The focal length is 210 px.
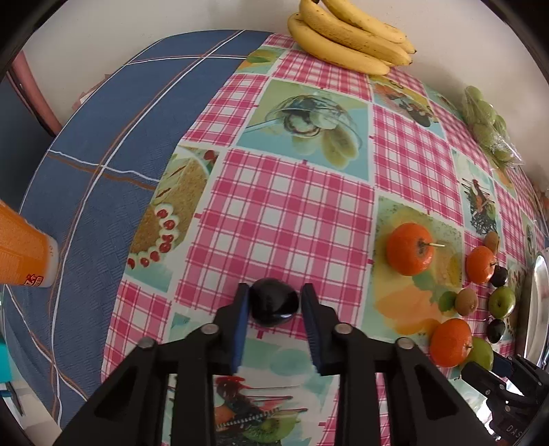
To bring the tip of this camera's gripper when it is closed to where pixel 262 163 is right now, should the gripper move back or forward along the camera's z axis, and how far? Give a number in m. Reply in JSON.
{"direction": "forward", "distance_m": 0.029}

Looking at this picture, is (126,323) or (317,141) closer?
(126,323)

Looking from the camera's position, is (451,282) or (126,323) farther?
(451,282)

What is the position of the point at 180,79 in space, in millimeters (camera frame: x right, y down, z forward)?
(-121, -205, 200)

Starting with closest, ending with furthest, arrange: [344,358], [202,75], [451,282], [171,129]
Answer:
[344,358]
[451,282]
[171,129]
[202,75]

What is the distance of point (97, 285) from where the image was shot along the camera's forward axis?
12.2 centimetres

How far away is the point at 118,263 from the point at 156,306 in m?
0.05

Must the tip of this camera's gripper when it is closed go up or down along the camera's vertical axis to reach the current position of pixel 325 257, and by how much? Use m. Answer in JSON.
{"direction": "up", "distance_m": 0.020}

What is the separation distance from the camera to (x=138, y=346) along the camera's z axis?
61 mm

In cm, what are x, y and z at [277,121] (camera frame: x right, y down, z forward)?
(0.4, -10.6, 17.5)

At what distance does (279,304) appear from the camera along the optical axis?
111mm

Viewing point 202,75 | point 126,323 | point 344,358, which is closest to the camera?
point 344,358

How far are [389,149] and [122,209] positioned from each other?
0.832 feet

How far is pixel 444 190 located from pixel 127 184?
31.3cm

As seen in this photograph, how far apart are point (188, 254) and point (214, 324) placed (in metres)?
0.07

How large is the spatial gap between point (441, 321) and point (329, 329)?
5.34 inches

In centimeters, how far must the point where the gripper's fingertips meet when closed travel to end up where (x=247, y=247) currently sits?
3.3

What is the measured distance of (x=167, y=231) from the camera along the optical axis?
140mm

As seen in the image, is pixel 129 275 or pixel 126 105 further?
pixel 126 105

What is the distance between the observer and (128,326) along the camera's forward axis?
0.379ft

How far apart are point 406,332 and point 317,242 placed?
4.01 inches

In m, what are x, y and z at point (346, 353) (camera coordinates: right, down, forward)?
(0.026, 0.043, 0.065)

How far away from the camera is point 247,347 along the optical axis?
12.0cm

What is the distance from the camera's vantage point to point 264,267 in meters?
0.14

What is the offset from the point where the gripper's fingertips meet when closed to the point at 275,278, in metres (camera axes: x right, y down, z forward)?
(0.002, -0.007, 0.004)

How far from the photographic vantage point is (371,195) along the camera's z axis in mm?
157

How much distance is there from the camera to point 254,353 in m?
0.12
